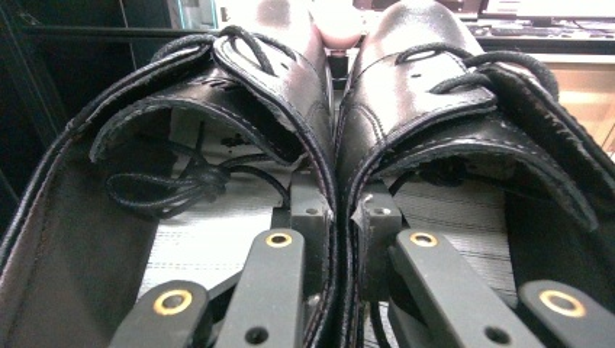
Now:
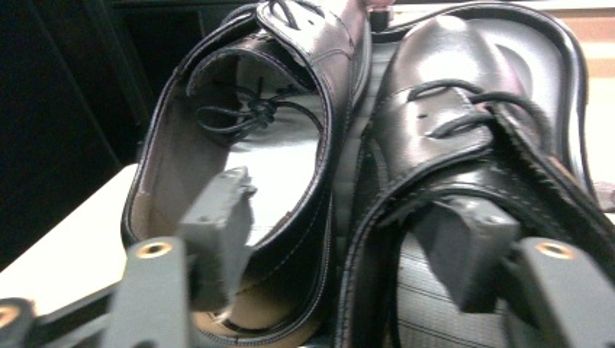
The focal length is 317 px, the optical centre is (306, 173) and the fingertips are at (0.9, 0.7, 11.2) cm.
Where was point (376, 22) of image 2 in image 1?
[335, 67]
